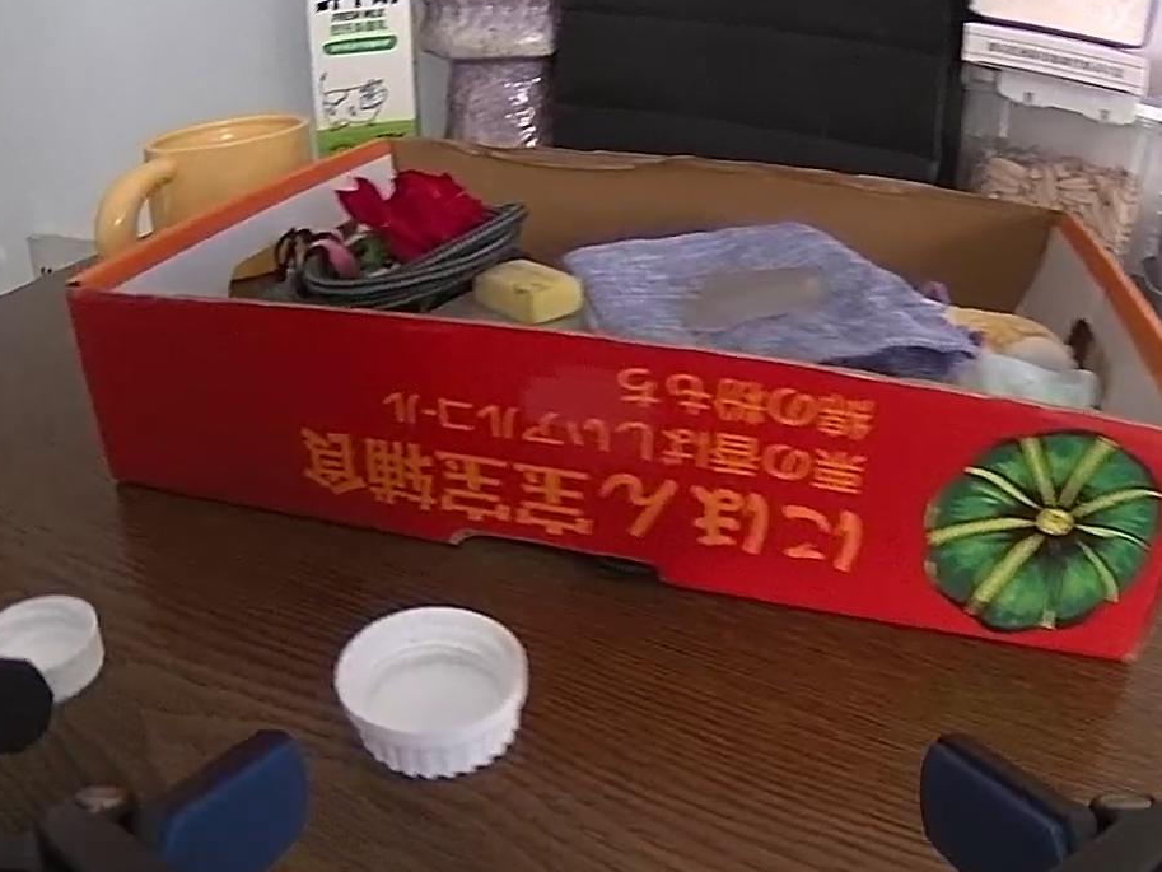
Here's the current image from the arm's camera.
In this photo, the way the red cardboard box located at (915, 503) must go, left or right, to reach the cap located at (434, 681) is left.
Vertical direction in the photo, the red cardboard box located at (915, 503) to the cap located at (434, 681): down.
